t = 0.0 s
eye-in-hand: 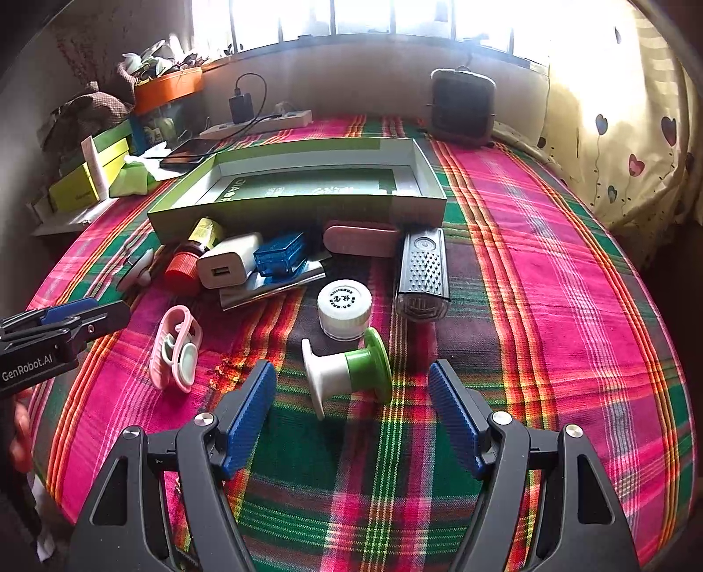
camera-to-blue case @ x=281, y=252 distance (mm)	140
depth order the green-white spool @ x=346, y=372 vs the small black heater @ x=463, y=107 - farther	small black heater
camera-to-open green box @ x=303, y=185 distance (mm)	251
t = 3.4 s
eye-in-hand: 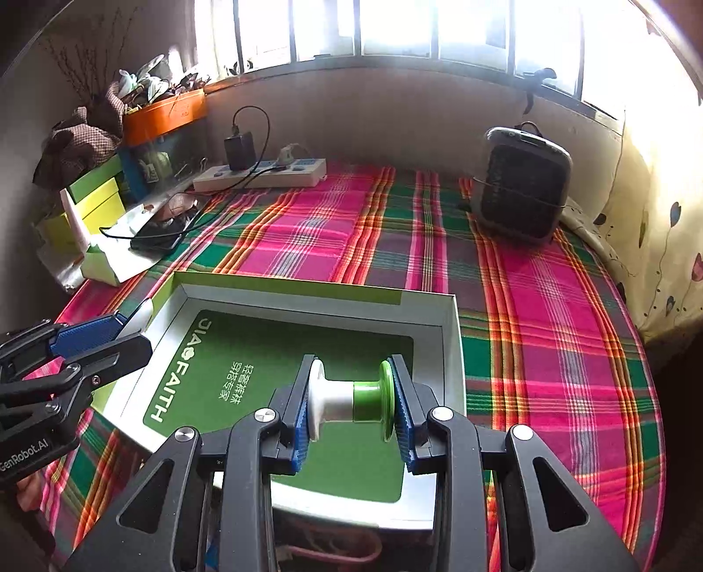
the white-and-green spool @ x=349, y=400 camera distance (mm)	96
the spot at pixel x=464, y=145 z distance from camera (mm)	396
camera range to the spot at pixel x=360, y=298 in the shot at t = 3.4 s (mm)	191
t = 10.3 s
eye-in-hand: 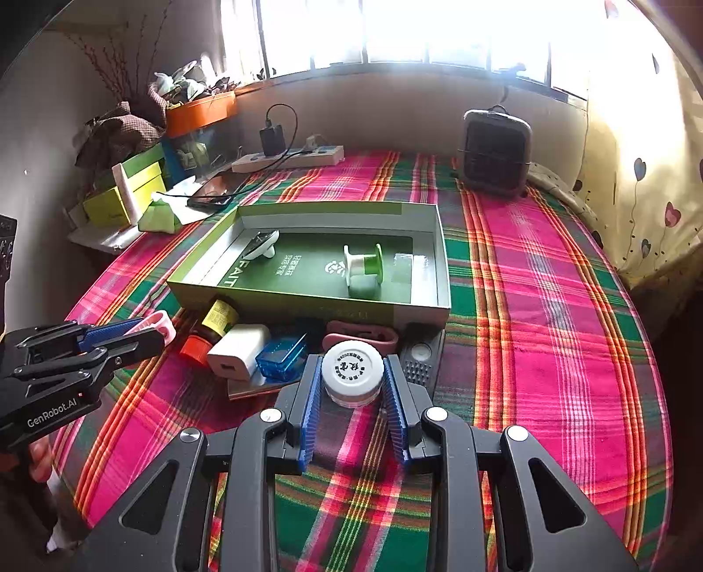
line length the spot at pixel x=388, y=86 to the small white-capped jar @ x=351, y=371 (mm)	611
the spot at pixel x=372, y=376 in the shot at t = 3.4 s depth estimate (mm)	174
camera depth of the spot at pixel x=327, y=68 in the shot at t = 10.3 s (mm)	472
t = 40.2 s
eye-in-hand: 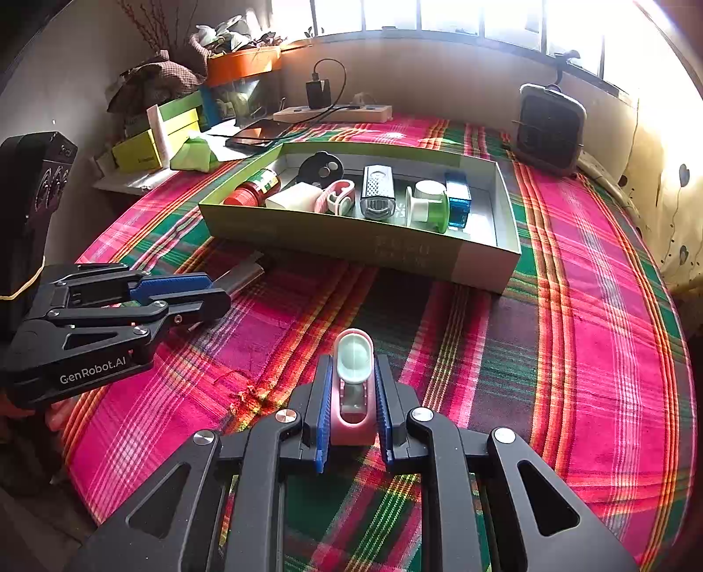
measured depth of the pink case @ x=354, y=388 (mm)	101
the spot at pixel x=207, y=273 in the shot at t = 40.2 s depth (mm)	189
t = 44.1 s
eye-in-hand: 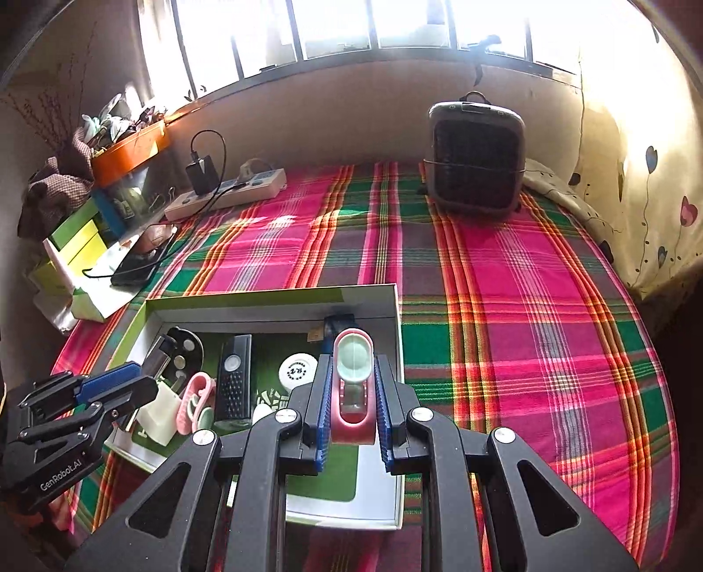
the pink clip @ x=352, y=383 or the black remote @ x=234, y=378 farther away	black remote
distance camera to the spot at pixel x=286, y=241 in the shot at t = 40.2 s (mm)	188
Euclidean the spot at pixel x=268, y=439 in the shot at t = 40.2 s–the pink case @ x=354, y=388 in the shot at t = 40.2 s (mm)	43
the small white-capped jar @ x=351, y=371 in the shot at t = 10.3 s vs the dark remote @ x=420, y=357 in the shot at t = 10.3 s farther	dark remote
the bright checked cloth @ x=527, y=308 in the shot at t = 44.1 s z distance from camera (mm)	187
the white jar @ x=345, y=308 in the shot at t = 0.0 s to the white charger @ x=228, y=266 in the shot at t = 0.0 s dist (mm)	71
